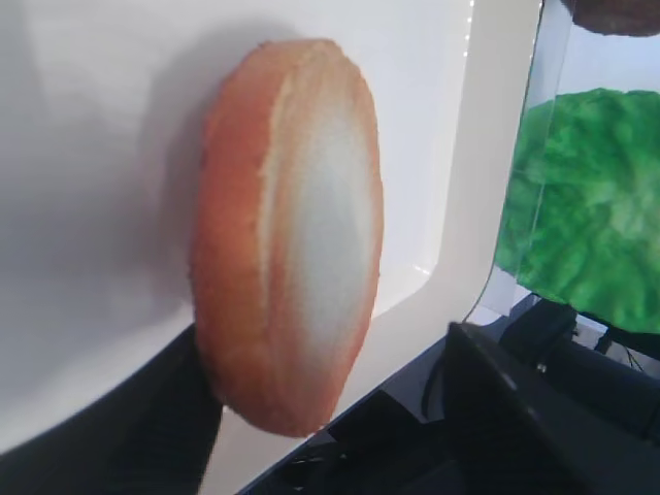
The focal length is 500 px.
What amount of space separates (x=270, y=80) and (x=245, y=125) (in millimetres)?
11

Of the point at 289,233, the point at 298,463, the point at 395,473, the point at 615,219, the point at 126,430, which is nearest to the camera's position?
the point at 126,430

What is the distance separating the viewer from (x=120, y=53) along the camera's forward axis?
4.43 inches

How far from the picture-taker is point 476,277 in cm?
24.1

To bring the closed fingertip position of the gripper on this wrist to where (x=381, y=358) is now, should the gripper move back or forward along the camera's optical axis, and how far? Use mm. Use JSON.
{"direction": "forward", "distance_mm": 89}

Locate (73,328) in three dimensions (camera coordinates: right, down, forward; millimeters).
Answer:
(-65, 26, 128)

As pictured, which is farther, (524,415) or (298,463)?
(298,463)

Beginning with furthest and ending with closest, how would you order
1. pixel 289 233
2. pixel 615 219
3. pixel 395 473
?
pixel 395 473 > pixel 615 219 > pixel 289 233

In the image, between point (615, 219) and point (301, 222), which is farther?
point (615, 219)

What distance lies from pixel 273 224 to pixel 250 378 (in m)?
0.030

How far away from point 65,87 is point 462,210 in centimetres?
17.5

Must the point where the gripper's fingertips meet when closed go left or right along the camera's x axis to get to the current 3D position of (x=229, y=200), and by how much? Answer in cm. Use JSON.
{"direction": "left", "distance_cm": 1.9}

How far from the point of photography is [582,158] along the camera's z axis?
0.239m

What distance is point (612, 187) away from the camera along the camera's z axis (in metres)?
0.236

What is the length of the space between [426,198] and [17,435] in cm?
17.0

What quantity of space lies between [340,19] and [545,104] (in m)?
0.107

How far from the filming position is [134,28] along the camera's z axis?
11.3 centimetres

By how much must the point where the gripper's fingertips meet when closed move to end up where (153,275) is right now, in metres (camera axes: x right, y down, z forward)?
(-0.050, -0.014, 0.018)

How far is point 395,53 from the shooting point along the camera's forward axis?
175 mm

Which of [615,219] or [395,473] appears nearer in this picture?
[615,219]

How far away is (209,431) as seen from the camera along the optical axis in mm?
109

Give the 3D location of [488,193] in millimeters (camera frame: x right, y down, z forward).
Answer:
(70, -14, 225)

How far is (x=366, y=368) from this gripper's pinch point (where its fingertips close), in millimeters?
90

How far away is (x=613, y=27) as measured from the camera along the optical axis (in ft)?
0.632

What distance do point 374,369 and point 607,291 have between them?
0.132 m

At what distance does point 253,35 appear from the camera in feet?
0.439

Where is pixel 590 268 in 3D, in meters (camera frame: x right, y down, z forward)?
(0.130, 0.022, 0.255)
